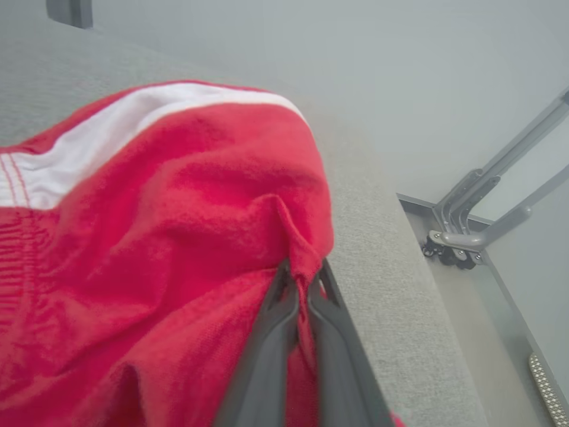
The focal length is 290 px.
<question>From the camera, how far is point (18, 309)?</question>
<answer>114 millimetres</answer>
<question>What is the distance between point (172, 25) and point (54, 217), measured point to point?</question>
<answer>525 millimetres</answer>
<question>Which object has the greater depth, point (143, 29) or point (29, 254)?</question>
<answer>point (143, 29)</answer>
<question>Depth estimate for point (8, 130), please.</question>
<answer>171 millimetres</answer>
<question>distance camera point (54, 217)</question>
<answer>140 millimetres</answer>
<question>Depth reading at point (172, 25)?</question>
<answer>541 millimetres</answer>
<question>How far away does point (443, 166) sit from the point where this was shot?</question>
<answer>786 millimetres</answer>
